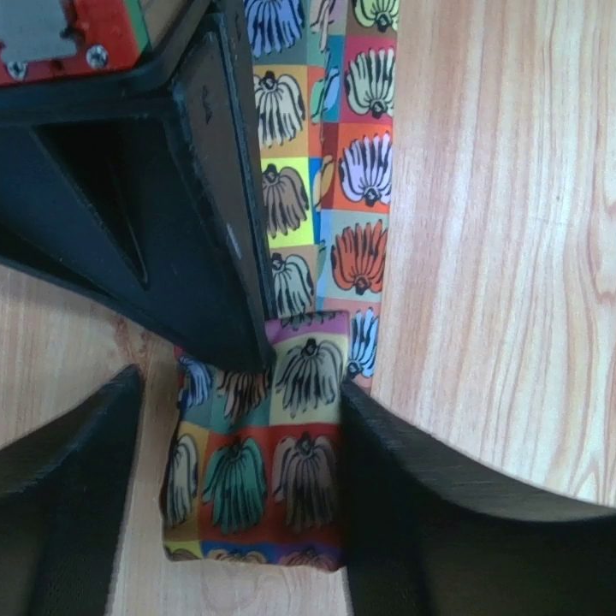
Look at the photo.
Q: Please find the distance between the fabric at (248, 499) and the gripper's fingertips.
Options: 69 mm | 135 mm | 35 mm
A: 35 mm
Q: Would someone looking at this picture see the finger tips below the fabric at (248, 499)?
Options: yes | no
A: no
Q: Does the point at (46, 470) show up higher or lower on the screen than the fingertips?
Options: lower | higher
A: lower
